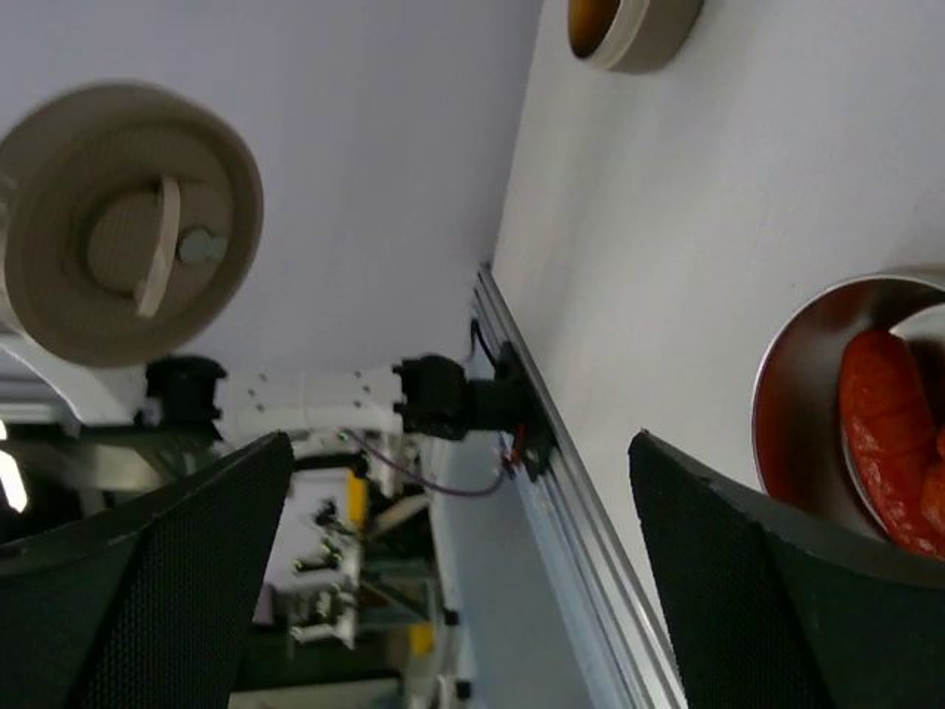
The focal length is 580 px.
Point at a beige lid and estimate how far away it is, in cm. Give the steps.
Location: (133, 191)
Opposite edges: (131, 84), (131, 364)
Size in pixels = 364 - 84 = 280 px
Physical size ≈ 11.1 cm
Depth = focal length × physical size / size in pixels = 580 × 11.1 / 280 = 23.0 cm
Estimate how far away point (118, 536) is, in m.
0.079
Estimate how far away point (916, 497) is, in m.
0.193
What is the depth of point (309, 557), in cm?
322.1
